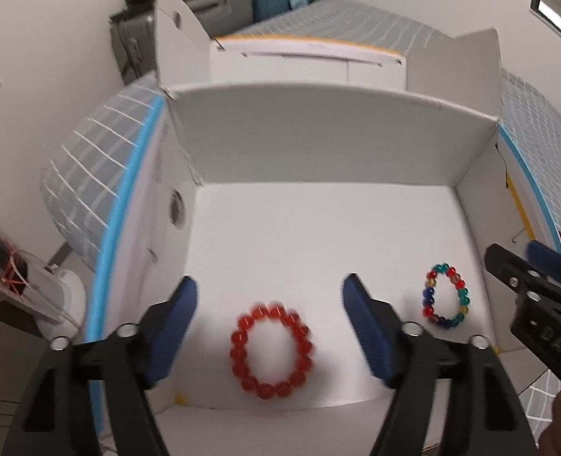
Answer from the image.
Locate an open white cardboard box and estimate the distance from the camera (centimetres). It may not be in the frame, in which case answer "can't see it".
=> (313, 145), 22.3 cm
The point at (199, 75) is less than 60 cm from camera, true?
=> yes
Which lies at a shorter distance from the camera: the point at (257, 54) or the point at (301, 99)?
=> the point at (301, 99)
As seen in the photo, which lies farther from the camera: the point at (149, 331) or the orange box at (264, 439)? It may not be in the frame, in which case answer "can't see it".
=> can't see it
